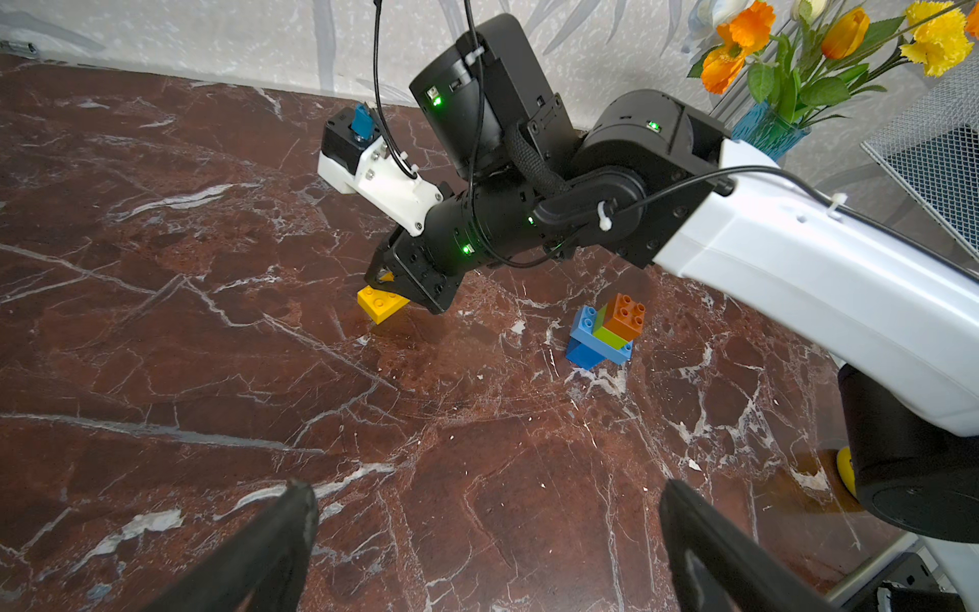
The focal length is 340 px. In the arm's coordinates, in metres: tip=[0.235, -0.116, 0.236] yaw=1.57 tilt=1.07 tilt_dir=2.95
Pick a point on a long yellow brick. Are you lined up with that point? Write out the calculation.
Long yellow brick: at (381, 307)
Spot straight below the gripper: (396, 525)
Error right in the picture ≈ -0.041 m
Error up in the picture ≈ 0.173 m
Picture right, in the arm's axes = (cos(yaw), sin(yaw)) = (cos(1.57), sin(1.57)) = (0.001, 1.000)
Picture up, in the arm's axes = (-sin(yaw), cos(yaw)) = (-1.000, 0.001)
Move = error right × picture right + error up × picture up = -0.041 × (0.001, 1.000) + 0.173 × (-1.000, 0.001) = (-0.173, -0.041) m
New position = tip + move = (0.235, -0.116) + (-0.173, -0.041) = (0.062, -0.157) m
Distance to move = √((-0.173)² + (-0.041)²) = 0.178 m
Lined up (within 0.02 m)? 0.178 ≥ 0.02, so no
